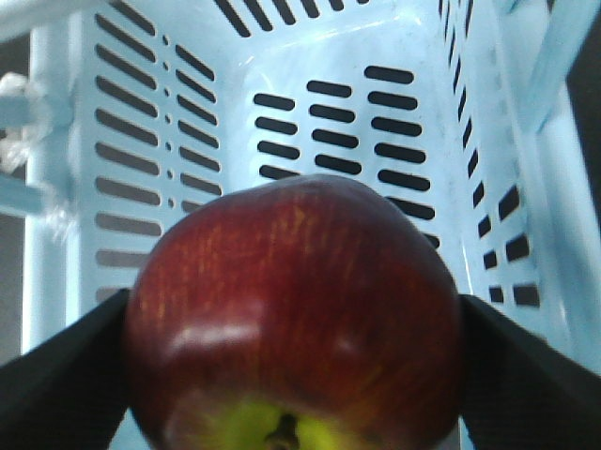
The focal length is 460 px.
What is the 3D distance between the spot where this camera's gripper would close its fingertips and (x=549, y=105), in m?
0.102

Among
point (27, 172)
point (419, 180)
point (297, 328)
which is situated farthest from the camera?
point (419, 180)

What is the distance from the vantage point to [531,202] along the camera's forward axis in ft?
0.478

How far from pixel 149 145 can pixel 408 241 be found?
17.7cm

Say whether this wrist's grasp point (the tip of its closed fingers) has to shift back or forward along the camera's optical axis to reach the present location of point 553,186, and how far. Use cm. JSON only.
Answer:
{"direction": "forward", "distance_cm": 2.3}

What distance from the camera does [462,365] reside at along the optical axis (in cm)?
9.5

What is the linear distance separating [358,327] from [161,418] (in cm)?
4.2

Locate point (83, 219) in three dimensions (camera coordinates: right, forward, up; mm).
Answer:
(-89, 191, -3)

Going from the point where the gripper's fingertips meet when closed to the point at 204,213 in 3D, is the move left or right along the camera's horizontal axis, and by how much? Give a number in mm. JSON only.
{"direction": "left", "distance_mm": 21}

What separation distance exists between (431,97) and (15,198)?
0.219 metres

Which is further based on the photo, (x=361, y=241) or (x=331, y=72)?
(x=331, y=72)

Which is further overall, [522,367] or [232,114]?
[232,114]

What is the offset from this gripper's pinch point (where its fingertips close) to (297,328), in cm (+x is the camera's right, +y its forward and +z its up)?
(-0.1, -4.1, 1.0)

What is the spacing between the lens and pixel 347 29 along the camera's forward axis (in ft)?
0.985

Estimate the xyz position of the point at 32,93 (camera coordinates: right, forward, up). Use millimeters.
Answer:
(-102, 178, 46)

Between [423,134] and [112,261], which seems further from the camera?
[423,134]

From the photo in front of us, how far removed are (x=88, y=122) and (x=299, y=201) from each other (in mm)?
143

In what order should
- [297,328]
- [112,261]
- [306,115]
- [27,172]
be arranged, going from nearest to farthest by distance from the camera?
[297,328] → [27,172] → [112,261] → [306,115]

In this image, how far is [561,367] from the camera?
84mm

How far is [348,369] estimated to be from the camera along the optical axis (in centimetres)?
8.0

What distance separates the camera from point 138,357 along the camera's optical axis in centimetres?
9.2

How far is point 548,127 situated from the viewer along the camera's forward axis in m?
0.147

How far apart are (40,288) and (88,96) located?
84 mm

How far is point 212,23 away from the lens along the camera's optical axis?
0.931ft

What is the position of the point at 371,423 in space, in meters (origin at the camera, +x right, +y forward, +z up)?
(0.013, 0.083, -0.037)

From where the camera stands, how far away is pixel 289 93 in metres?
0.304

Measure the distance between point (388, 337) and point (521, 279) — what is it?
0.097m
